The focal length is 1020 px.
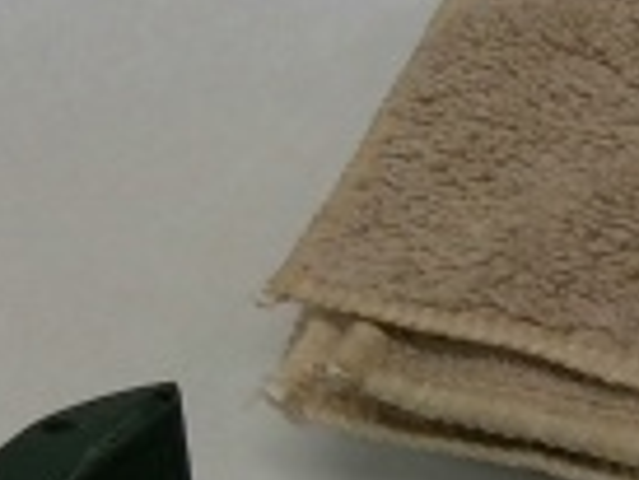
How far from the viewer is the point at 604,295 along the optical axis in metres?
0.14

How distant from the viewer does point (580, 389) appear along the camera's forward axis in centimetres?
13.8

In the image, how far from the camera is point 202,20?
25.4 centimetres

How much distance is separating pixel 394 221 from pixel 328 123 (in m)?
0.05

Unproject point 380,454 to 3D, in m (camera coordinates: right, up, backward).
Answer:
(0.010, -0.034, -0.160)

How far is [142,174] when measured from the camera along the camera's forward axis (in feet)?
0.73

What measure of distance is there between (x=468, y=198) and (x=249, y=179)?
5.8 centimetres

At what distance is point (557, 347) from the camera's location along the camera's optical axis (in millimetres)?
141

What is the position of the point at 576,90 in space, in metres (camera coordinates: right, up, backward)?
(0.045, 0.026, -0.176)

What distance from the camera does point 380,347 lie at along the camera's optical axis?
15.2 cm

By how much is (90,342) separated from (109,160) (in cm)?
4.8

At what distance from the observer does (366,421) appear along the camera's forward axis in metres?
0.15

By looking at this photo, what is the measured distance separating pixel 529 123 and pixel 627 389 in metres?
0.06

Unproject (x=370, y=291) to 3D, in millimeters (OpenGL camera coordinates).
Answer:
(8, -8, -159)

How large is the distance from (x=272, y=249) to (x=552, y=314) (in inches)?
2.68

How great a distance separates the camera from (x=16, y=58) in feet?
0.87

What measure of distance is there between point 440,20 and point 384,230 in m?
0.05

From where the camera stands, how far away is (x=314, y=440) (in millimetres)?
166
